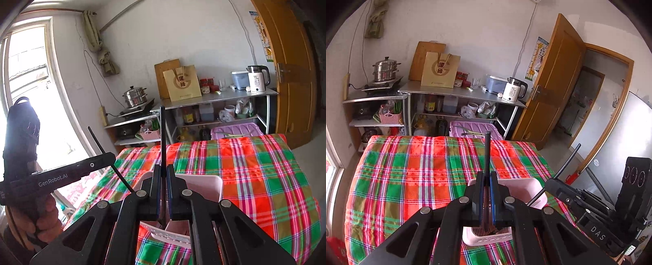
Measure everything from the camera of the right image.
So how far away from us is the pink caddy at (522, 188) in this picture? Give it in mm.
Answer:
251
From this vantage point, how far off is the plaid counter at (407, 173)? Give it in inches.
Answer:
11.9
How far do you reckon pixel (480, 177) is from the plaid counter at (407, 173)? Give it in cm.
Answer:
30.5
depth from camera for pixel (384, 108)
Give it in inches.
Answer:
30.5
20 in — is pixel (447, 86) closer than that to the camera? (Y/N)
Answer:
N
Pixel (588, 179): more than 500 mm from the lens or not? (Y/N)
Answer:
Y
